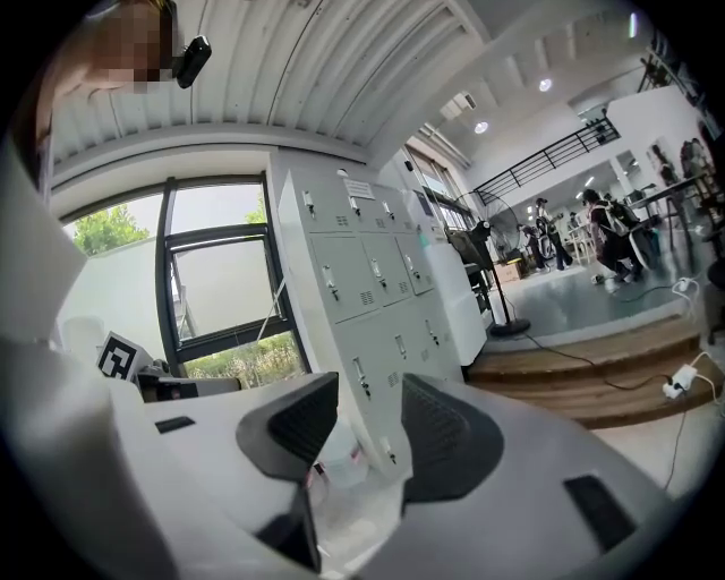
Question: From the point at 428,324, how far is the point at 478,292?
[A] 0.70 m
[B] 1.53 m
Answer: B

Question: Does the point at 428,324 lie beyond 0.6 m of the camera?
[A] No
[B] Yes
Answer: B

Question: distance from the point at 395,169 to the point at 321,139?
[A] 0.88 m
[B] 2.07 m
[C] 1.35 m
[D] 3.17 m
Answer: C

Question: Compute the depth difference, the point at 395,169 minus the point at 317,151.
[A] 1.21 m
[B] 0.84 m
Answer: B

Question: Is the point at 321,139 nearer than 0.86 m to the camera or not?
[A] No
[B] Yes
Answer: A

Question: Need the closer of the point at 282,410 and the point at 342,144 to the camera.
[A] the point at 342,144
[B] the point at 282,410
Answer: B

Question: please estimate depth for the point at 478,292
[A] 2.10 m
[B] 1.29 m
Answer: A

